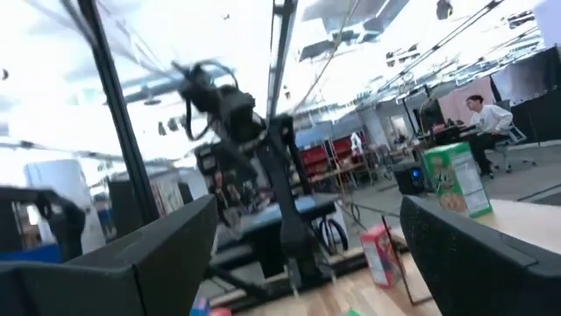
1. Does the TCP fall short of the green cereal box seen at (449, 159) after 30 inches along its heading?
no
2. Quick one: is the green cereal box seen at (449, 159) leftward of the tool tip?
no
